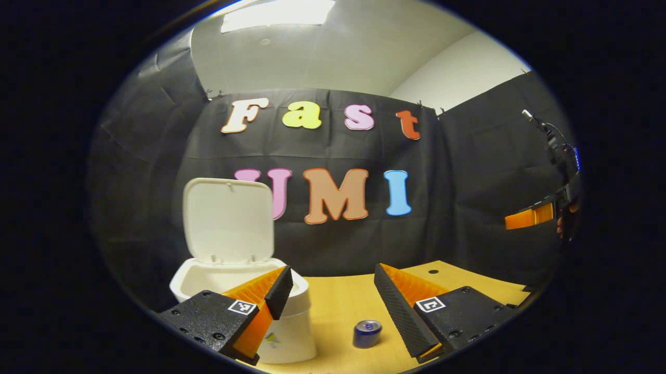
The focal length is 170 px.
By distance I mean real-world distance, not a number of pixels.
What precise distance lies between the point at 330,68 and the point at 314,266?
2434 millimetres

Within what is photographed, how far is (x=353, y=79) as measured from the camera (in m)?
1.82

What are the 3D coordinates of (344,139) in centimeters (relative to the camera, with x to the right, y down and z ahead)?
(6.0, -31.0, 87.8)

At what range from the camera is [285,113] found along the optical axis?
0.88m

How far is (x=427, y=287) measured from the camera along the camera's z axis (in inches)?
3.12

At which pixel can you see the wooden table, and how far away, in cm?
(343, 301), 46.5 cm

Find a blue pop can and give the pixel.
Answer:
(367,332)

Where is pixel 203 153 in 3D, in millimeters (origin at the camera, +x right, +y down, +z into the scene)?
(-775, -239, 731)

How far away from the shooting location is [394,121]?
3.121 feet

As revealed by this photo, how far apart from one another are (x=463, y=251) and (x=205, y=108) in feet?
6.71

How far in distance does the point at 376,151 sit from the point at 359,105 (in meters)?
0.40

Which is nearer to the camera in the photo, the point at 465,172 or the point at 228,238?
the point at 228,238

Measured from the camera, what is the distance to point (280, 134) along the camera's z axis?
839 millimetres

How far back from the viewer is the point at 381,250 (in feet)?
2.63

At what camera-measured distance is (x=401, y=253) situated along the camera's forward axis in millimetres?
789

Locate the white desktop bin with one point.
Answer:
(289, 337)

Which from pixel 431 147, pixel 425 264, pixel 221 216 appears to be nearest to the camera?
pixel 221 216

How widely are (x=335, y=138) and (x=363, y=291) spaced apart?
86.8 cm

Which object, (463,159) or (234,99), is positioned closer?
(463,159)

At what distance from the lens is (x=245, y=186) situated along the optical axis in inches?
11.74
